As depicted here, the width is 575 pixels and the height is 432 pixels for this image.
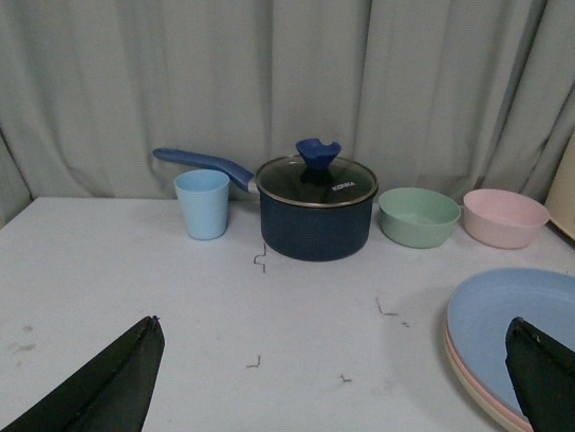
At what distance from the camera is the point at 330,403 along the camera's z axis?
375 mm

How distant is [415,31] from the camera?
0.547 meters

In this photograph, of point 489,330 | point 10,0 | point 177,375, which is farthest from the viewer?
point 10,0

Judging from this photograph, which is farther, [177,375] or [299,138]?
[299,138]

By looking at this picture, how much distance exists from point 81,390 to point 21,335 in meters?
0.463

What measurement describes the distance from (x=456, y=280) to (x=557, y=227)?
0.840ft

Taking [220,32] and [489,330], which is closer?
[489,330]

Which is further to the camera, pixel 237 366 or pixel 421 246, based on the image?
pixel 421 246

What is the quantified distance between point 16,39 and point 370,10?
0.461m

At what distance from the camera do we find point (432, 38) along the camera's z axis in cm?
55.2

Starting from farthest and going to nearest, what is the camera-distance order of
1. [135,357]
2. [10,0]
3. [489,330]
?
1. [10,0]
2. [489,330]
3. [135,357]

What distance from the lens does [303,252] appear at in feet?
1.860

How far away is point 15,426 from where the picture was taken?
65mm

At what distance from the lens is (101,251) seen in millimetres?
587

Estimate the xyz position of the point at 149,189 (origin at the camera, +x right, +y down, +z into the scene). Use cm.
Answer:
(-22.9, -4.4, 70.2)

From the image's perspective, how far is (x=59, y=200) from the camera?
722 mm

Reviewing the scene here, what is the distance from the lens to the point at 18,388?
388 mm

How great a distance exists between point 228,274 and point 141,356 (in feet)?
1.524

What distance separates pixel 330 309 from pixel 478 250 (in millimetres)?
262

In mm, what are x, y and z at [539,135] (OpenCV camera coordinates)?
(381, -122, 638)

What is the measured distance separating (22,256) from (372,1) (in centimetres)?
57.1

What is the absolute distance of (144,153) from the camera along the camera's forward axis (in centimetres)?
65.3

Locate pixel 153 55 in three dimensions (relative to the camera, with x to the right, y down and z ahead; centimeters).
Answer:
(-18.2, -21.8, 58.1)
